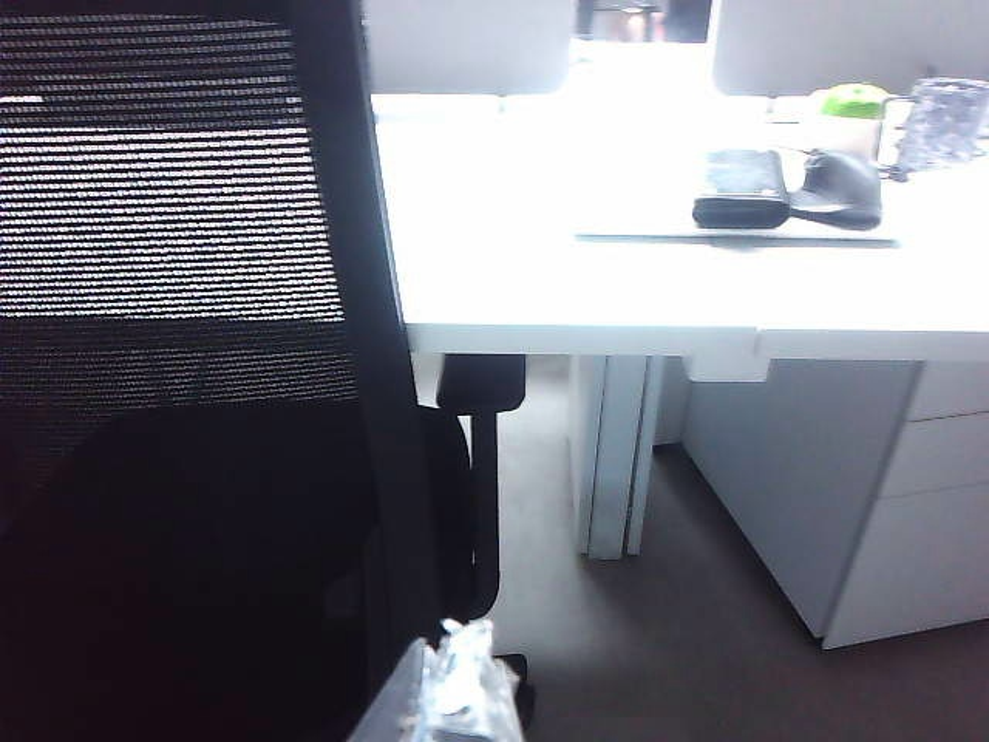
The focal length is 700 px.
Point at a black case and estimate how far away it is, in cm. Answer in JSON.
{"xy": [744, 197], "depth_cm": 64.5}
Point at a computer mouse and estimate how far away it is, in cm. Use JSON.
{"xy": [839, 194], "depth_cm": 67.5}
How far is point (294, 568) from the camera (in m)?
0.592
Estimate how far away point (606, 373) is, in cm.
122.0
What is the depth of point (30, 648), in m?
0.618
